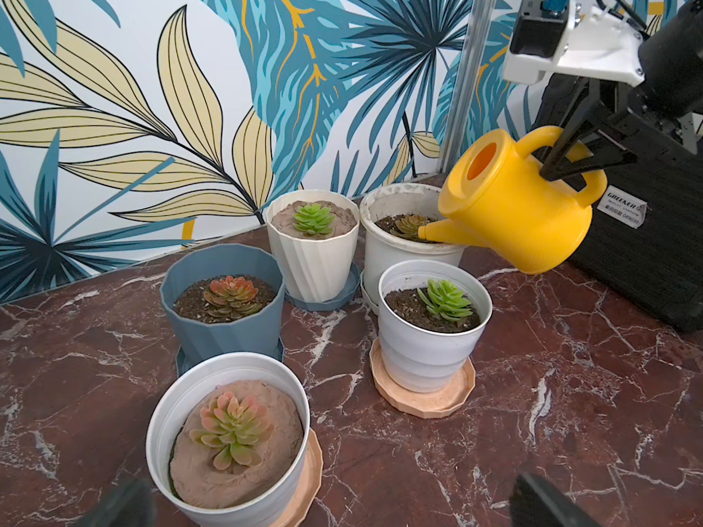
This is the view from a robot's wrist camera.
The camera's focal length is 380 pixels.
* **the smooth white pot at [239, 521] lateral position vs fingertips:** 6.9 cm left
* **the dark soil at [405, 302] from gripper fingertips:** 39.2 cm
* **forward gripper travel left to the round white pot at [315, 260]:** 40.7 cm
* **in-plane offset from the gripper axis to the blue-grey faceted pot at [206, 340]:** 12.9 cm left; 14.3 cm down
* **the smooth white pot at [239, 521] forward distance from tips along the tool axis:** 11.4 cm
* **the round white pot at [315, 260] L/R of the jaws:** left
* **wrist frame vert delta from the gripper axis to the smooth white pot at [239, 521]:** 19.4 cm down
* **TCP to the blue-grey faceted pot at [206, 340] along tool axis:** 25.8 cm
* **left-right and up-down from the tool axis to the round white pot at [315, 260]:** 2.2 cm left; 12.7 cm down
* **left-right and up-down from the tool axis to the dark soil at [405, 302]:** 9.3 cm right; 15.4 cm down
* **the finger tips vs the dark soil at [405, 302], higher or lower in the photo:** lower
